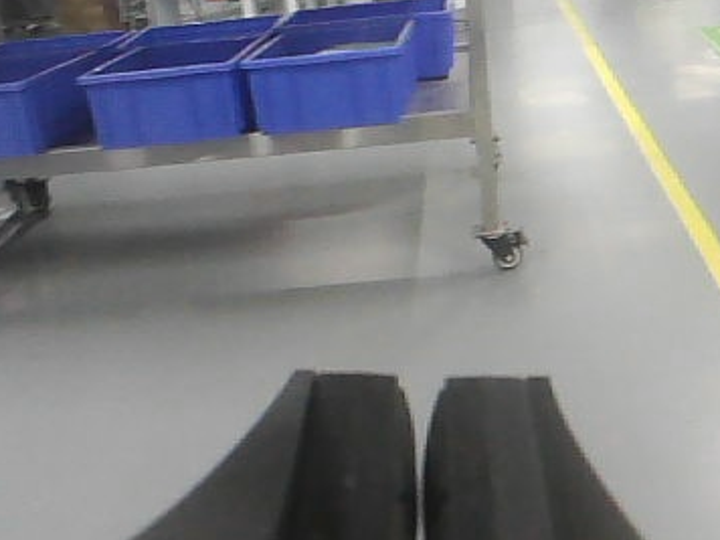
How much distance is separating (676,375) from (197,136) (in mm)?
1113

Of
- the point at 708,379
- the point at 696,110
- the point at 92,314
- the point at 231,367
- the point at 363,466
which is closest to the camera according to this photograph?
the point at 363,466

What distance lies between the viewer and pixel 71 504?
1.729m

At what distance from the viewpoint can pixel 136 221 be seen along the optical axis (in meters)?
2.973

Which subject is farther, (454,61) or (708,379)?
(454,61)

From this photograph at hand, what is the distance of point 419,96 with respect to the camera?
2.405 meters

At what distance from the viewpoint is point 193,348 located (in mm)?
2183

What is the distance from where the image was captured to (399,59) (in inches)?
82.04

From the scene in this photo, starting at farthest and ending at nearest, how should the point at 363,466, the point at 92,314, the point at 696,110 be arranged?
the point at 696,110, the point at 92,314, the point at 363,466

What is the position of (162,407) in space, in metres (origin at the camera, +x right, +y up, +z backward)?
(-0.383, -0.266, -1.981)

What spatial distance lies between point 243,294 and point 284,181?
2.626 feet

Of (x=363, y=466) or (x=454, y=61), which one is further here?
(x=454, y=61)

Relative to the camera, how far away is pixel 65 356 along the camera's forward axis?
223.4cm

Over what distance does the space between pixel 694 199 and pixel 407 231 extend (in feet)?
2.457

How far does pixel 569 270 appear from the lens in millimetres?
2282

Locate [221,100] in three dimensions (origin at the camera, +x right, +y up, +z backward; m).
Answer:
(-0.299, 0.367, -2.150)

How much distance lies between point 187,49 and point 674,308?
1.407 metres

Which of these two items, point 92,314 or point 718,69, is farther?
point 718,69

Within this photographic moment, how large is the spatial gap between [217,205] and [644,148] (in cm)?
129.6

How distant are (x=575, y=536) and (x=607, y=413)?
173.4 centimetres

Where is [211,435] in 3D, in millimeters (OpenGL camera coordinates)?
(-272, -302, -1864)

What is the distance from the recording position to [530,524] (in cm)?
8.7

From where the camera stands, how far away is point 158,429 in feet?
6.247
